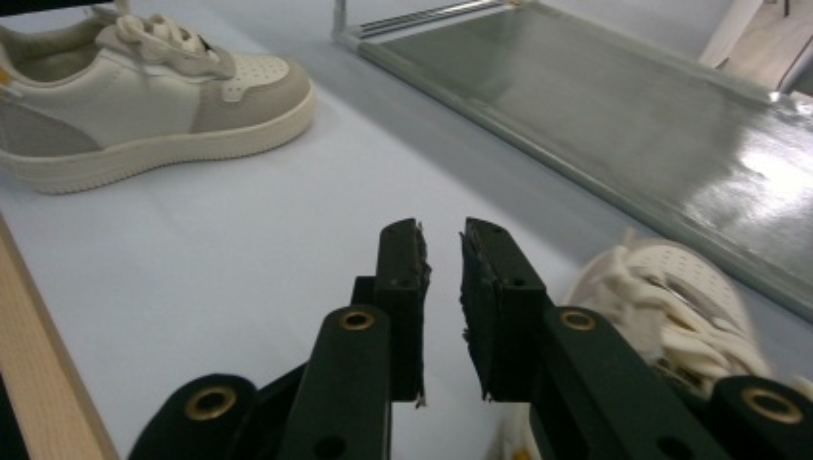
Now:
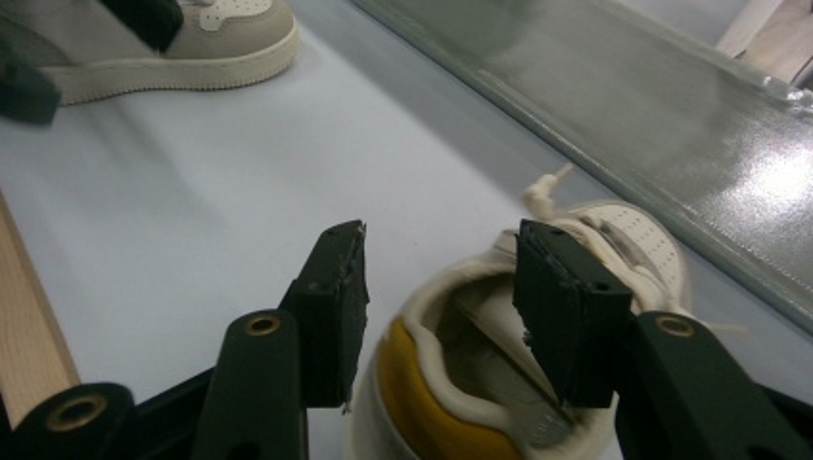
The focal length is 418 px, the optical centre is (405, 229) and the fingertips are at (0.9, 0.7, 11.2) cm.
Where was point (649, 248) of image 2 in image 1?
[705, 288]
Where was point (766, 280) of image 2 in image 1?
out of view
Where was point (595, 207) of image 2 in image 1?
[639, 251]
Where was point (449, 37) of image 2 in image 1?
[459, 82]
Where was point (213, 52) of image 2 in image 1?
[236, 122]
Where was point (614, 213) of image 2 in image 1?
[659, 255]
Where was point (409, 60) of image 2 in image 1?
[424, 109]
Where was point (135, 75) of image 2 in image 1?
[160, 152]
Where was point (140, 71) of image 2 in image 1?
[165, 148]
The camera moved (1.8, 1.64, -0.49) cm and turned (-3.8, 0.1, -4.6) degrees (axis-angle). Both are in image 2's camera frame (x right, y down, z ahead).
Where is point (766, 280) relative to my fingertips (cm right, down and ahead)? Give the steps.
Match in image 1: out of view, so can't triangulate
Depth by eye: about 20.7 cm
Right of the camera = (x - centre x) * depth / focal length = (766 - 405) * 20.7 / 418 = 17.9 cm
Down from the camera = (y - centre y) * depth / focal length = (280 - 229) * 20.7 / 418 = 2.5 cm
Offset = (right, down, depth) - fingertips = (17.9, 2.5, 20.7) - (0.9, 0.7, 11.2) = (17.0, 1.8, 9.5) cm
Between the fingers? no
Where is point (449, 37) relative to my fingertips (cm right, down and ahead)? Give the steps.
Match in image 1: (459, 82)
Lens distortion: small
Corrected for the turn = (459, 82) rotated by (3.8, -0.1, 4.6) degrees = (473, 55)
Disparity in x = 473 - 449 = 24 px
Pixels from centre = 473 - 405 = 68 px
Depth = (focal length * move right - pixels from centre * move ahead) / disparity = (418 * 1.8 - 68 * (-0.49)) / 24 = (752.4 - (-33.32)) / 24 = 785.72 / 24 = 32.7 cm
Right of the camera = (x - centre x) * depth / focal length = (449 - 405) * 32.7 / 418 = 3.4 cm
Down from the camera = (y - centre y) * depth / focal length = (37 - 229) * 32.7 / 418 = -15.0 cm
Offset = (right, down, depth) - fingertips = (3.4, -15.0, 32.7) - (0.9, 0.7, 11.2) = (2.5, -15.7, 21.5) cm
Between the fingers? no
